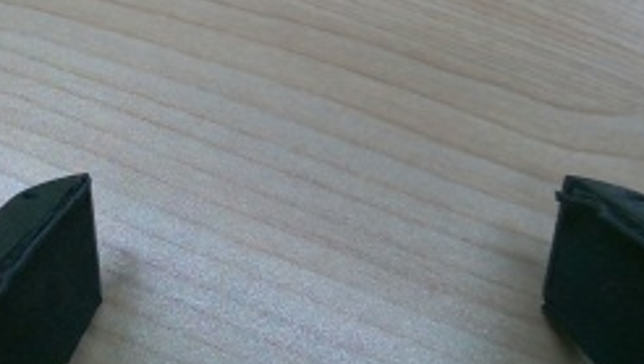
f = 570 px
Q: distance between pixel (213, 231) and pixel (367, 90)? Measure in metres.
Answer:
0.045m.
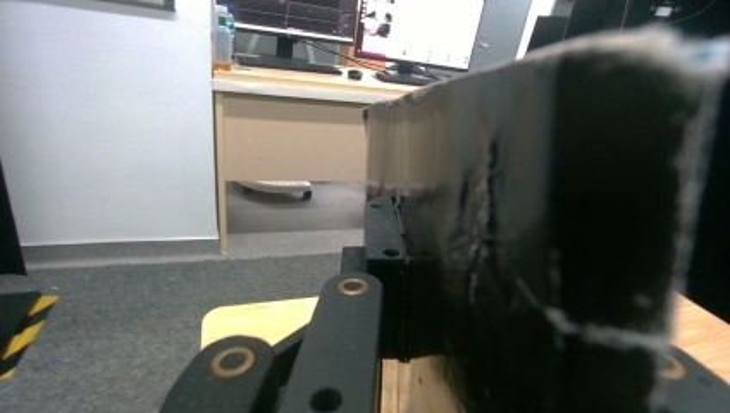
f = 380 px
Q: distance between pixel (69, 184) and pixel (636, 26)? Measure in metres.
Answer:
2.089m.
